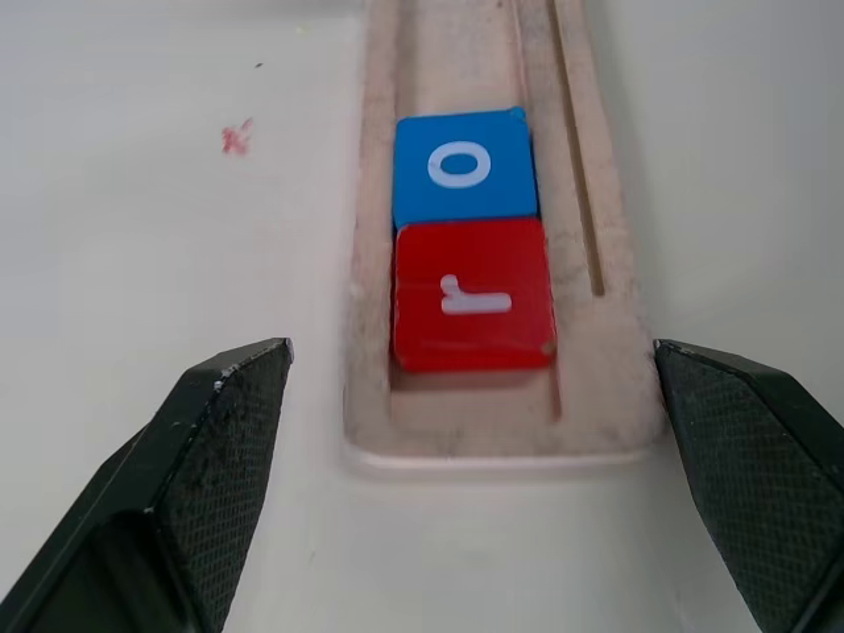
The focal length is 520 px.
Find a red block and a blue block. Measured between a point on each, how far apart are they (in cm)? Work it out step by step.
Red block: pixel (472, 296), depth ~ 10.3 cm
Blue block: pixel (463, 166), depth ~ 11.7 cm
Gap across the image ~ 3.0 cm
Depth gap = 11.7 - 10.3 = 1.4 cm
Total distance = sqrt(gap across the image**2 + depth gap**2) = sqrt(3.0**2 + 1.4**2) = 3.3 cm
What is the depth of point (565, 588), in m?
0.091
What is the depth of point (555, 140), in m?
0.123
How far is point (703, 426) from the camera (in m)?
0.082
